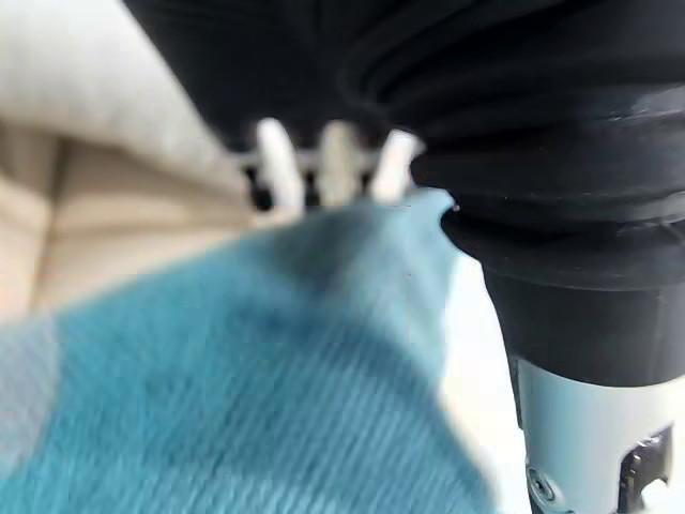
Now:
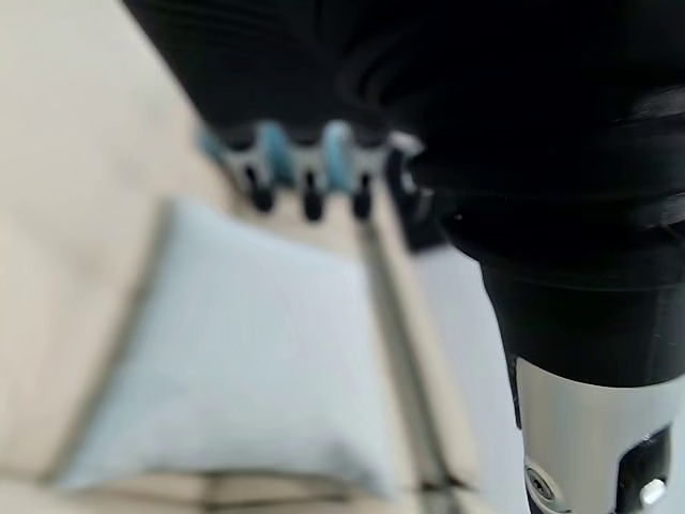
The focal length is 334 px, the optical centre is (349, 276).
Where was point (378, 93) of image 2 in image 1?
on the gripper
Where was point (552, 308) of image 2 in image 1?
on the gripper
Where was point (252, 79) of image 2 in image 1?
on the gripper
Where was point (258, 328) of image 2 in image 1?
out of view
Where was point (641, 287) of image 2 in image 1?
on the gripper
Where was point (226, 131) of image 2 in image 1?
on the gripper
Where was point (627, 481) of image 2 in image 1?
on the gripper
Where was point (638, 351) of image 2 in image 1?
on the gripper
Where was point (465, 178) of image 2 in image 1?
on the gripper
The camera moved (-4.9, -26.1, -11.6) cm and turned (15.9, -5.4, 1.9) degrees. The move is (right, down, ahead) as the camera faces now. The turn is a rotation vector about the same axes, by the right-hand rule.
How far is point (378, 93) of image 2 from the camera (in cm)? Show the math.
Match in image 1: it moves with the camera, so can't triangulate
Depth ~ 7.1 cm
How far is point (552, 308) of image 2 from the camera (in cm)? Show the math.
Match in image 1: it moves with the camera, so can't triangulate
Depth ~ 8.7 cm
